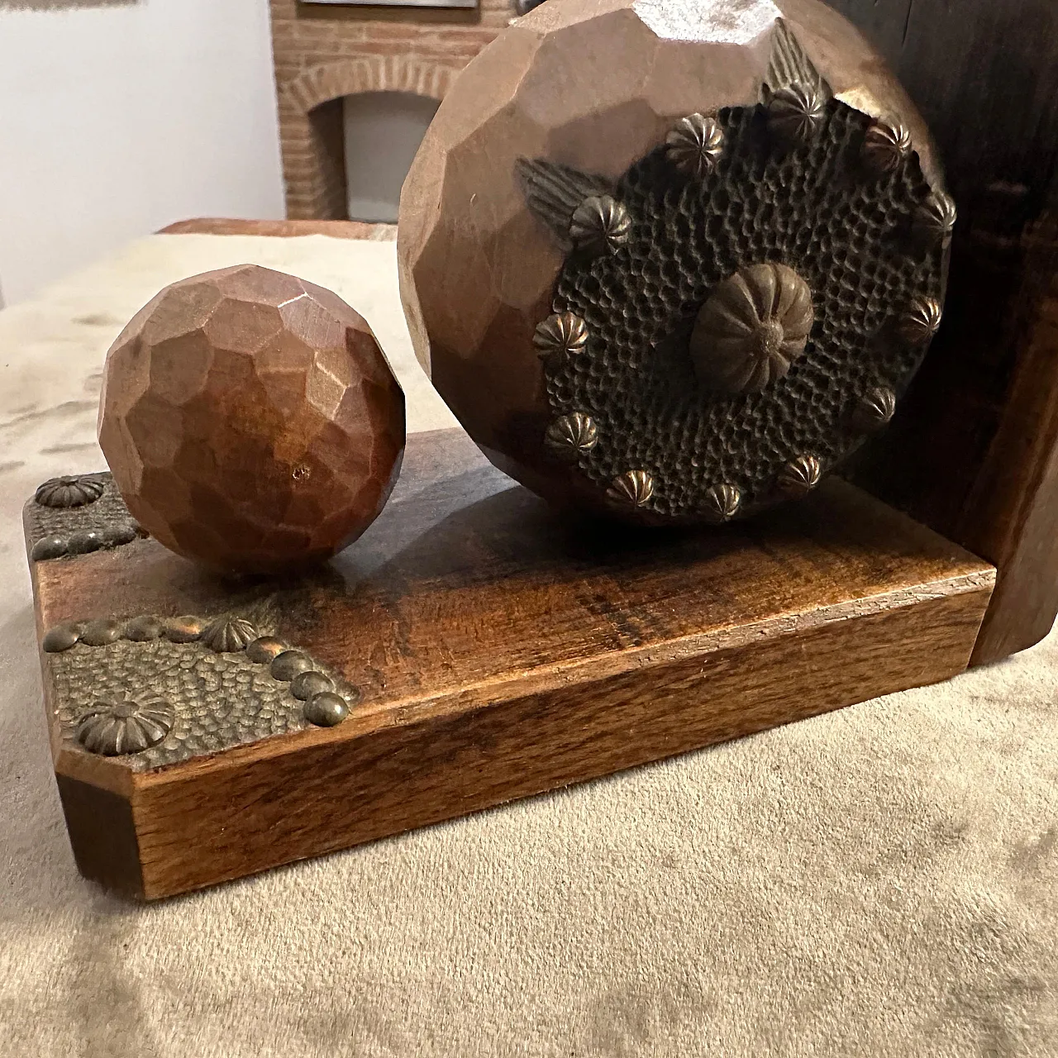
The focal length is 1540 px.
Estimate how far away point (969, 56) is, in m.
0.285
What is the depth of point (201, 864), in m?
0.250
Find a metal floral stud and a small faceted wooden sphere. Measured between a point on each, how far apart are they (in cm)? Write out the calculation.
Metal floral stud: pixel (752, 328), depth: about 26.5 cm
Small faceted wooden sphere: pixel (252, 421), depth: about 25.7 cm
Gap across the image: about 8.6 cm
Depth gap = 26.5 - 25.7 = 0.8 cm
Total distance = sqrt(gap across the image^2 + depth gap^2) = sqrt(8.6^2 + 0.8^2) = 8.6 cm
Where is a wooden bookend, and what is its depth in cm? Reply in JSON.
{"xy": [455, 660], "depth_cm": 26.3}
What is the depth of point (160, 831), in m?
0.243
